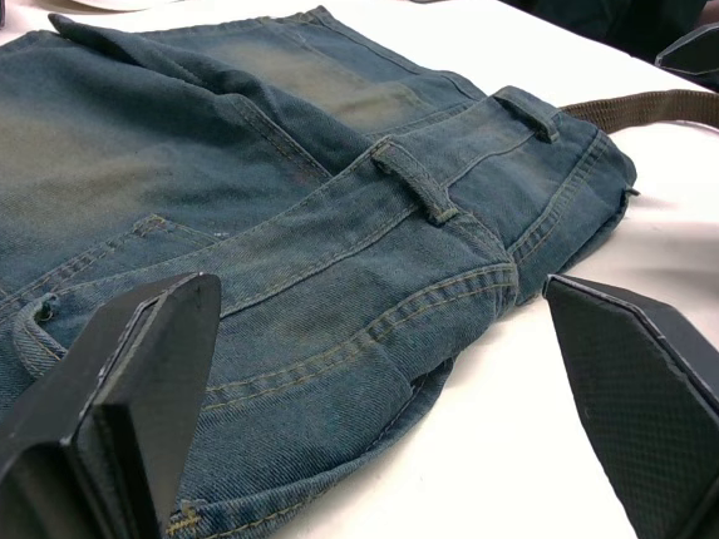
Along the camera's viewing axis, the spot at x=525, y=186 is 31.2cm out.
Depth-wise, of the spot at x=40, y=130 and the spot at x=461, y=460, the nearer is the spot at x=461, y=460.
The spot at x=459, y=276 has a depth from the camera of 23.4cm.
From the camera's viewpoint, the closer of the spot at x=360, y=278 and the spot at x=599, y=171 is the spot at x=360, y=278.
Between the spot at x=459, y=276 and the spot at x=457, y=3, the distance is 60.5cm.
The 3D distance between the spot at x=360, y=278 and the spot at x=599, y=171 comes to 21.8cm.
